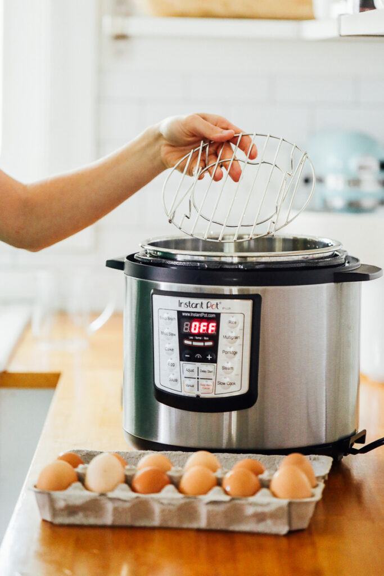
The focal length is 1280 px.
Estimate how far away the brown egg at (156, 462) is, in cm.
133.8
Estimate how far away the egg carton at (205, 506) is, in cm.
130.3
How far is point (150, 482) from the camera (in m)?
1.30
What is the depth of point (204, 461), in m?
1.34
